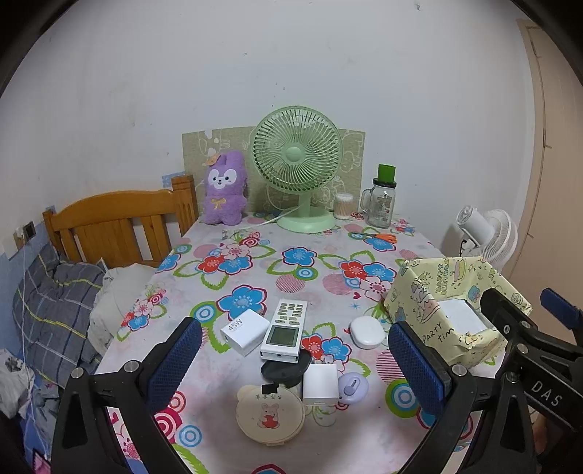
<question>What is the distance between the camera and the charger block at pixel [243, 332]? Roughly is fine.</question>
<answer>28 cm</answer>
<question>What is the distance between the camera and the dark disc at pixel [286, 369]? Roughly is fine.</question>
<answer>23 cm</answer>
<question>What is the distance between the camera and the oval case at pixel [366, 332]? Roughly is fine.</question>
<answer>28 cm</answer>
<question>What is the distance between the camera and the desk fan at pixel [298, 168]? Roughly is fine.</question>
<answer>48 cm</answer>
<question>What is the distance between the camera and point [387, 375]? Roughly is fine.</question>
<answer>24 cm</answer>
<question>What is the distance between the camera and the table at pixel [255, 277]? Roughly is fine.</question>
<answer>42 cm</answer>
